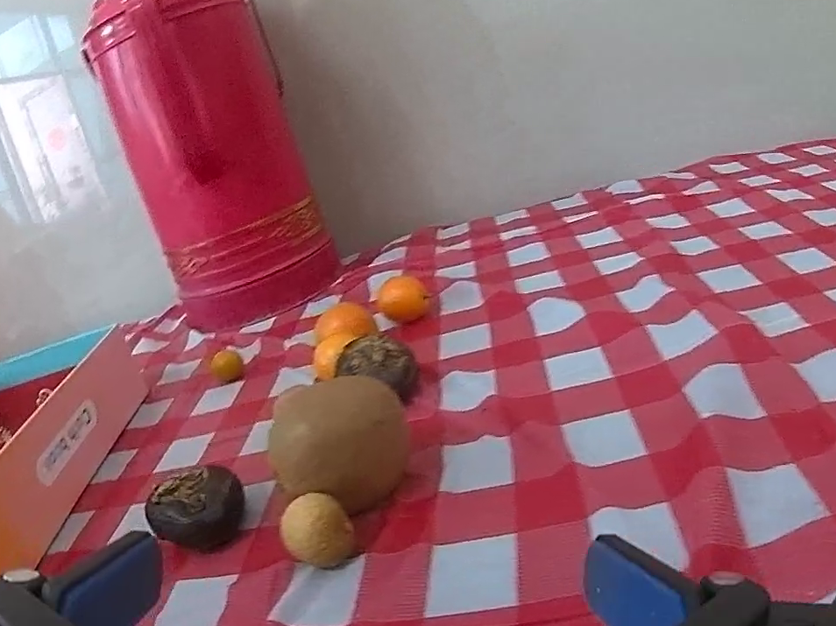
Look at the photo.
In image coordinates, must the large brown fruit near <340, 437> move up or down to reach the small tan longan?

down

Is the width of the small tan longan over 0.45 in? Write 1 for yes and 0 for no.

1

